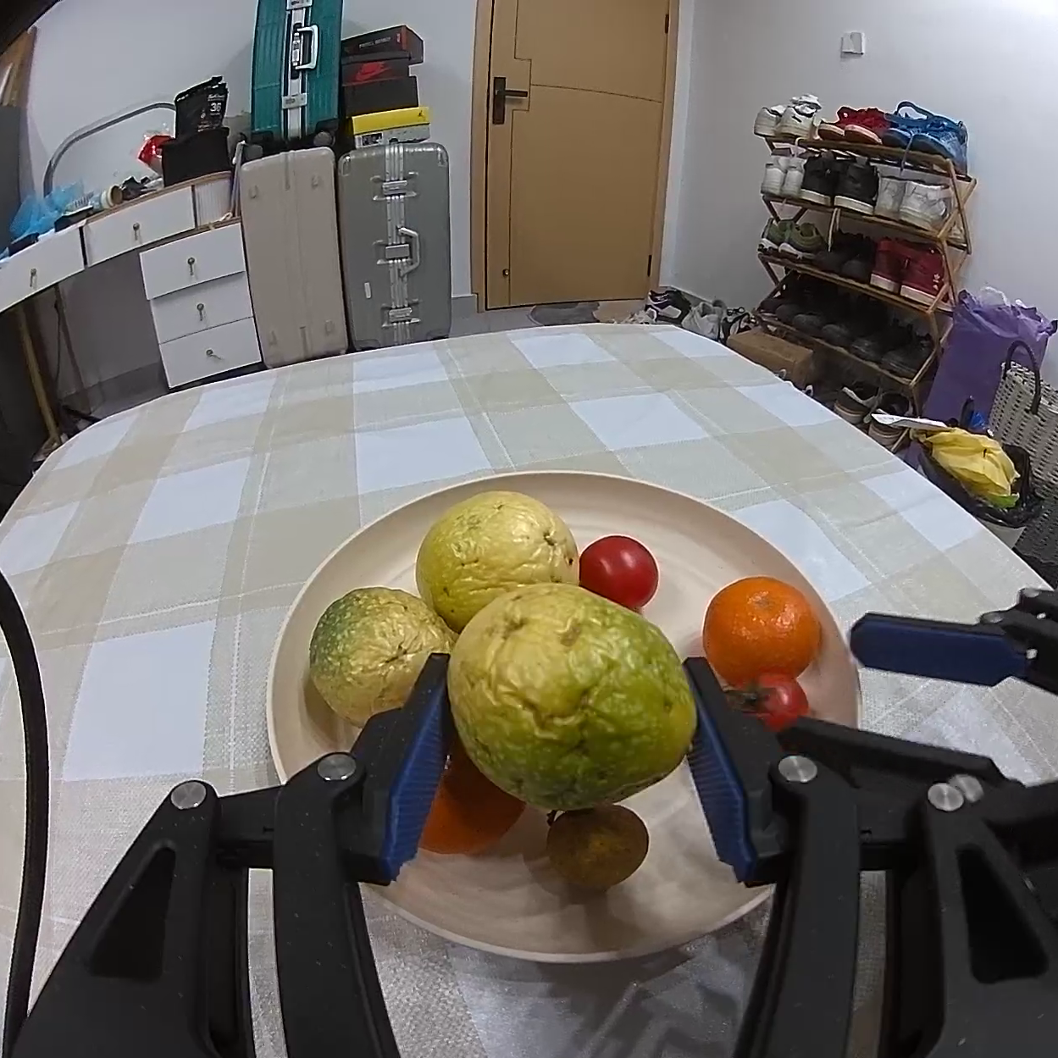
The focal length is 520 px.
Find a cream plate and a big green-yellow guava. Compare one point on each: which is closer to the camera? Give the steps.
Cream plate: at (702, 544), depth ≈ 21.1 cm
Big green-yellow guava: at (573, 700), depth ≈ 8.4 cm
Depths: 8.4 < 21.1
Closer to the camera: big green-yellow guava
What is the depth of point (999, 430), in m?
0.798
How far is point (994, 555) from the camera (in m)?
0.247
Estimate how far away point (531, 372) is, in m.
0.405
